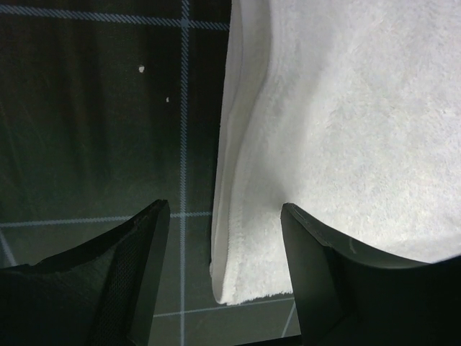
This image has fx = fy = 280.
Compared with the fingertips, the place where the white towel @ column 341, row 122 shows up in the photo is higher.
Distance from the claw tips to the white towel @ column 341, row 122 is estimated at 3.1 inches.
